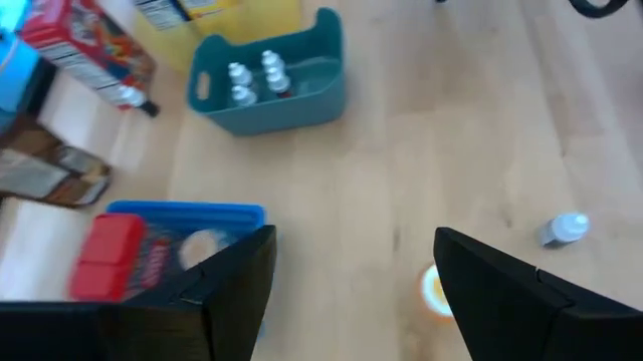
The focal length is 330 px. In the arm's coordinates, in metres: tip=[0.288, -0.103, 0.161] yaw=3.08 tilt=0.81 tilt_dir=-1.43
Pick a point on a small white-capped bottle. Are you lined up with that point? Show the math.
Small white-capped bottle: pixel (564, 231)
Where the gripper would land if it went straight down: (383, 295)
Gap right in the picture ≈ 0.123 m
Gap up in the picture ≈ 0.033 m
Picture right, in the arm's axes = (cos(yaw), sin(yaw)) = (cos(3.08), sin(3.08)) = (-0.998, 0.062)
Picture up, in the arm's axes = (-sin(yaw), cos(yaw)) = (-0.062, -0.998)
Move = gap right * picture right + gap up * picture up = 0.123 * (-0.998, 0.062) + 0.033 * (-0.062, -0.998) = (-0.125, -0.025) m
Target = tip + move = (0.288, -0.103) + (-0.125, -0.025) = (0.163, -0.128) m
Distance to move = sqrt((-0.125)^2 + (-0.025)^2) = 0.127 m
Lined up (within 0.02 m)? 0.127 >= 0.02, so no
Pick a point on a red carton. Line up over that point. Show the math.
Red carton: pixel (70, 30)
Where the gripper would land if it went straight down: (383, 295)
Gap right in the picture ≈ -0.280 m
Gap up in the picture ≈ 0.244 m
Picture right, in the arm's axes = (cos(yaw), sin(yaw)) = (cos(3.08), sin(3.08)) = (-0.998, 0.062)
Picture up, in the arm's axes = (-sin(yaw), cos(yaw)) = (-0.062, -0.998)
Move = gap right * picture right + gap up * picture up = -0.280 * (-0.998, 0.062) + 0.244 * (-0.062, -0.998) = (0.264, -0.261) m
Target = tip + move = (0.288, -0.103) + (0.264, -0.261) = (0.552, -0.364) m
Distance to move = sqrt(0.264^2 + (-0.261)^2) = 0.371 m
Lined up already (within 0.02 m)? 0.371 >= 0.02, so no
